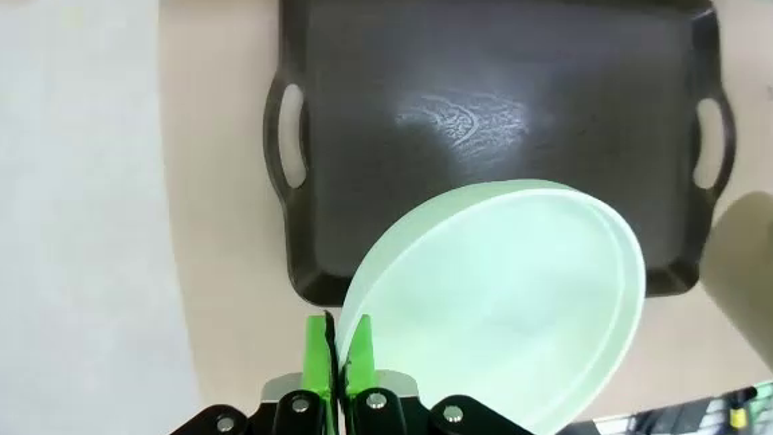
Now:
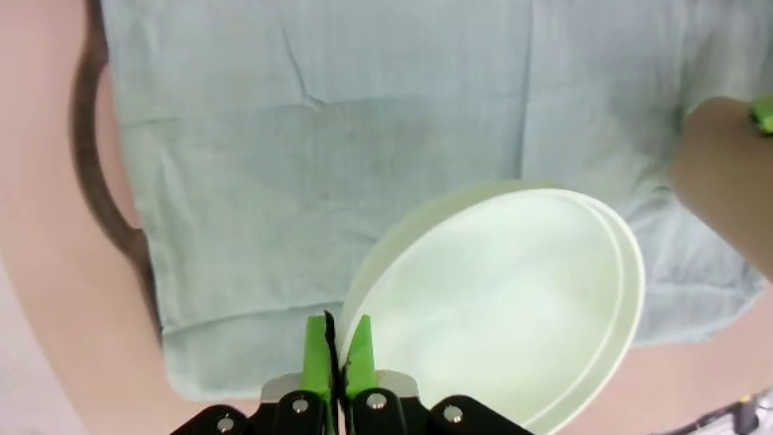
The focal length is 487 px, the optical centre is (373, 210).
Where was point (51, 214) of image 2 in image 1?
[222, 177]
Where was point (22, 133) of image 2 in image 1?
[213, 122]
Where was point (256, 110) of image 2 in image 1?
[370, 123]
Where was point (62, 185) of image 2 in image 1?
[235, 159]
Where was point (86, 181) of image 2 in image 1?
[267, 148]
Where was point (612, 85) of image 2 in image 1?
[578, 120]
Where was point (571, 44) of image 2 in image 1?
[551, 95]
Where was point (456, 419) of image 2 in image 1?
on the gripper
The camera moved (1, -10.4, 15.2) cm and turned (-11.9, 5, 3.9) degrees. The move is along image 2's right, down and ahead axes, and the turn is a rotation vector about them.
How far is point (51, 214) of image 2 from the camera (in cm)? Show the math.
In image 1: (222, 177)
Lens distortion: too large to triangulate
Depth ≈ 23.6 cm
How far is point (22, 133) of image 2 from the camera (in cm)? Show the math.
In image 1: (213, 122)
Lens distortion: too large to triangulate
Depth ≈ 21.6 cm
